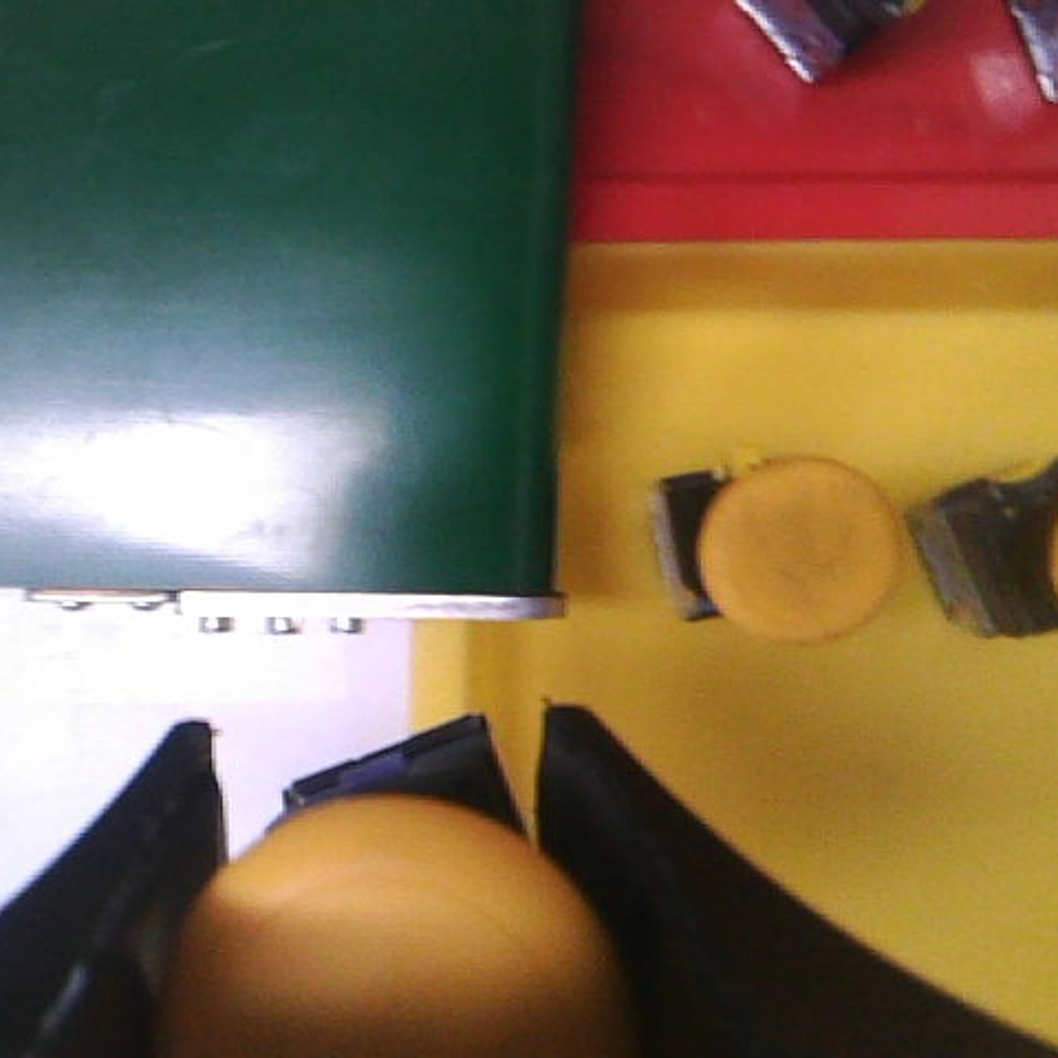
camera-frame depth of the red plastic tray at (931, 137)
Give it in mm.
Approximately 280 millimetres.

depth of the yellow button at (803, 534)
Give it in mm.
Approximately 211 millimetres.

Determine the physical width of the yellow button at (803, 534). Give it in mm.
Probably around 38 millimetres.

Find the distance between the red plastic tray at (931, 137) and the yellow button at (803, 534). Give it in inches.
My estimate is 5.3 inches.

